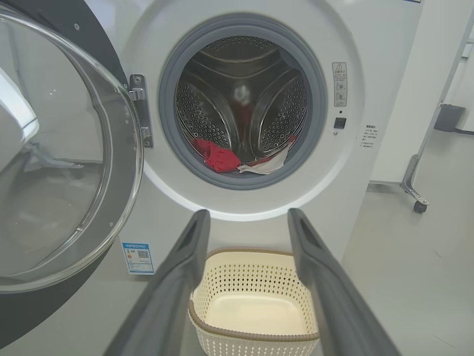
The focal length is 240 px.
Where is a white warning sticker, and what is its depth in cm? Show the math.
Location: (339, 67)
Endpoints: (339, 62), (341, 106)
Size in pixels = sqrt((341 - 339)^2 + (106 - 62)^2) = 44 px
Physical size ≈ 7.6 cm
Distance = focal length * physical size / size in pixels = 240 * 7.6 / 44 = 41.5 cm
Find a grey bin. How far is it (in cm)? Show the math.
Location: (451, 111)
Endpoints: (445, 131), (453, 105)
Size in pixels = sqrt((453 - 445)^2 + (131 - 105)^2) = 27 px
Physical size ≈ 27.9 cm
Distance = focal length * physical size / size in pixels = 240 * 27.9 / 27 = 248.0 cm
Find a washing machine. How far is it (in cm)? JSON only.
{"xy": [212, 100], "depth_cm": 72.4}
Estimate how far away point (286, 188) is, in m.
0.531
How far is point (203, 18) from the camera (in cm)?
38.9
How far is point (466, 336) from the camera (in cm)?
54.3
